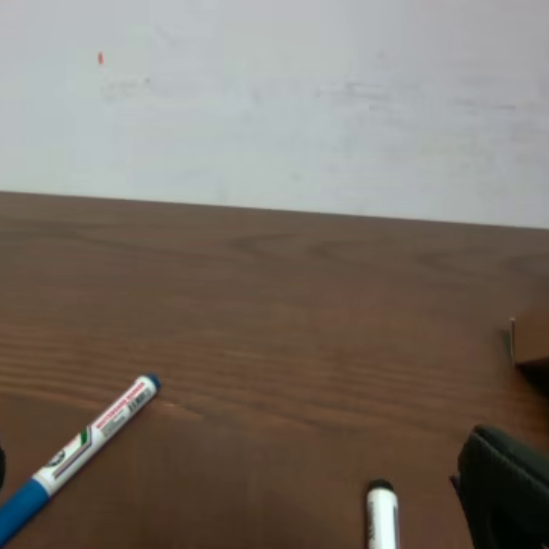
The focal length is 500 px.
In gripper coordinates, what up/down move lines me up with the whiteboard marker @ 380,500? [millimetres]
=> Go 147 millimetres down.
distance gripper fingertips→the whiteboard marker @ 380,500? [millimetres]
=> I estimate 200 millimetres.
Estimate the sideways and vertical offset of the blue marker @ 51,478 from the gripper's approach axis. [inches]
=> It's 3.7 inches to the left and 5.7 inches down in the gripper's frame.
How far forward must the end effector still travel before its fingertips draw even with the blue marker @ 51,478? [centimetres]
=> 12.0 centimetres in the pointing direction.
